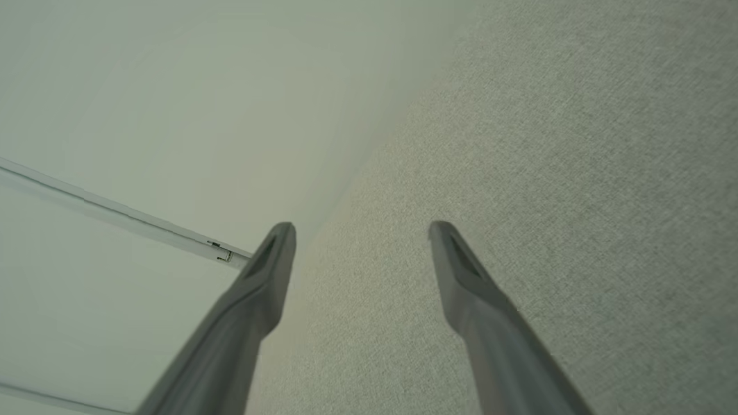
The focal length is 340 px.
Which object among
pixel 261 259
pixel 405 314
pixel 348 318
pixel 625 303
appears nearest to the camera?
pixel 261 259

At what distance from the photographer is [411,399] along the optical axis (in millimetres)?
221

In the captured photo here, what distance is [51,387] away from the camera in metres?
1.041

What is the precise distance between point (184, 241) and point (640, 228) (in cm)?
91.4

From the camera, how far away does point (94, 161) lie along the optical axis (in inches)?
27.18

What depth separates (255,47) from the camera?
2.064ft

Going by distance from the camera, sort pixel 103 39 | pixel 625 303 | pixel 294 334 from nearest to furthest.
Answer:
pixel 625 303, pixel 294 334, pixel 103 39

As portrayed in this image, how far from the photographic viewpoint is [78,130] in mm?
650

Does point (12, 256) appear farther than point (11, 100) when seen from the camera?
Yes

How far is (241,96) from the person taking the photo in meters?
0.672

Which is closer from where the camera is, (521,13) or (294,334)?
(521,13)

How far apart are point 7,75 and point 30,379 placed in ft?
3.284

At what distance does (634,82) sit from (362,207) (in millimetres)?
269

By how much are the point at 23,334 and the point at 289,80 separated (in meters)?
1.071

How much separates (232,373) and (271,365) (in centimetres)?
41.4

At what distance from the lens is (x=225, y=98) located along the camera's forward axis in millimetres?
670

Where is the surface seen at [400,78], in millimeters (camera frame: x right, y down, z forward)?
(65, -261, 695)

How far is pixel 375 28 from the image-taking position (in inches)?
25.10

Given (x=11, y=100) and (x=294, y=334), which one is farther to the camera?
(x=11, y=100)

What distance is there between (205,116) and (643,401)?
752mm

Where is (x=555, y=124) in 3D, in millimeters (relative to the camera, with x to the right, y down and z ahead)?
(112, -50, 210)

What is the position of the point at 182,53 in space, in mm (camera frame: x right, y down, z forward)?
(-348, -287, 614)

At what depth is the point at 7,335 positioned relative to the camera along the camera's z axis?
2.904ft
